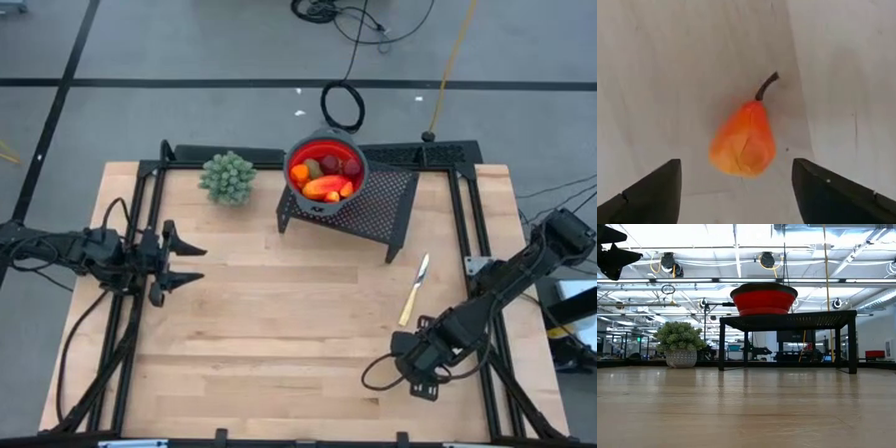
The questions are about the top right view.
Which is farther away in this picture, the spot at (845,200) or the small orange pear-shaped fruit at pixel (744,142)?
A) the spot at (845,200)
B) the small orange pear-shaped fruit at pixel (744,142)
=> B) the small orange pear-shaped fruit at pixel (744,142)
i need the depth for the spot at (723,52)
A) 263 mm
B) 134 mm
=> B) 134 mm
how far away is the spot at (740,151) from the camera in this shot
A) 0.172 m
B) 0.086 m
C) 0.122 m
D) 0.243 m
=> C) 0.122 m
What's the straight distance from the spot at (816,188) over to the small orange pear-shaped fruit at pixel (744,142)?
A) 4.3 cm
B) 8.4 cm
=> A) 4.3 cm
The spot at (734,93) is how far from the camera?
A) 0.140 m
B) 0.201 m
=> A) 0.140 m
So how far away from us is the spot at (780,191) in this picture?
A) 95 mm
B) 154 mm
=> B) 154 mm
